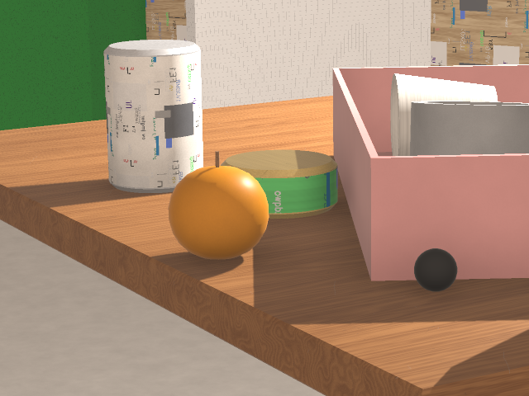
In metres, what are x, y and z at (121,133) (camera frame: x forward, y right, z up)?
(1.169, -0.108, 0.049)

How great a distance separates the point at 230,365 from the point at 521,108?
8.694ft

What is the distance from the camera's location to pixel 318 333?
821mm

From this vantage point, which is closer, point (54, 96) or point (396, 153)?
point (396, 153)

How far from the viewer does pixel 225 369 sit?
3641 millimetres

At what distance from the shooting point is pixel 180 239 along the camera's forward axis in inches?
37.94

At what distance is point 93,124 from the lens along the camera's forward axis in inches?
58.61

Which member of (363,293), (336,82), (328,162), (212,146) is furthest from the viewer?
(212,146)

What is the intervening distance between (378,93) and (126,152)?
0.797ft

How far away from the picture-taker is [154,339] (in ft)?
12.71

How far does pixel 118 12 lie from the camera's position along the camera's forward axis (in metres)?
5.76

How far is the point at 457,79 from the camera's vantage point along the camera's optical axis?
1.29 m

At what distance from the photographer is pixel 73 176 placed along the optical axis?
4.071 ft

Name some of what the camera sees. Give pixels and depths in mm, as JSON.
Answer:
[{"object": "can", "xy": [153, 114], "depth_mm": 1158}]

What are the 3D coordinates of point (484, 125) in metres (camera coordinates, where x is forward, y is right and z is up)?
(1.060, 0.152, 0.050)

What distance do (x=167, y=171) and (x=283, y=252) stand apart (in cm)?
20.5

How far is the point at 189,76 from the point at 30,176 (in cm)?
17.1

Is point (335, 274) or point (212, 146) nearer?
point (335, 274)
